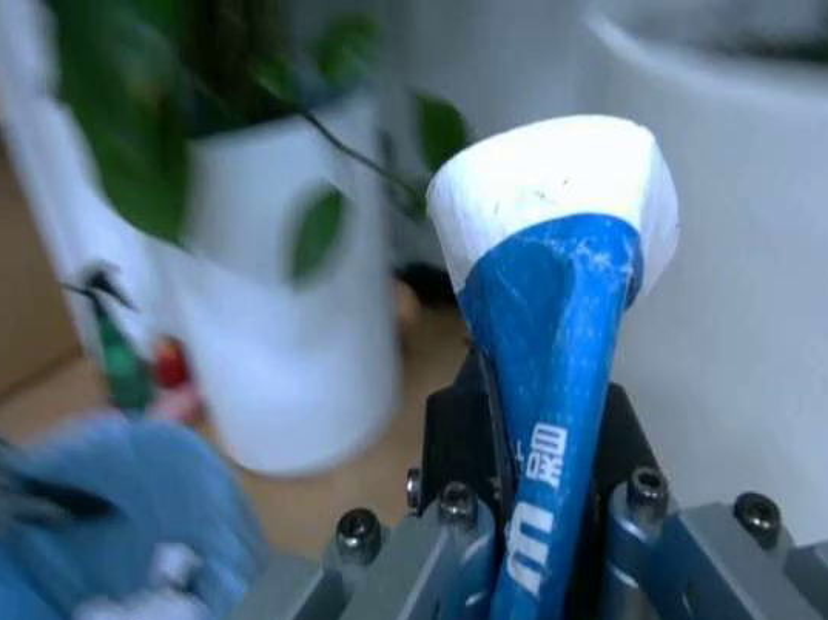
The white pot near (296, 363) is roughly 31.0 cm across.
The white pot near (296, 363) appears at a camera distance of 73.1 cm.
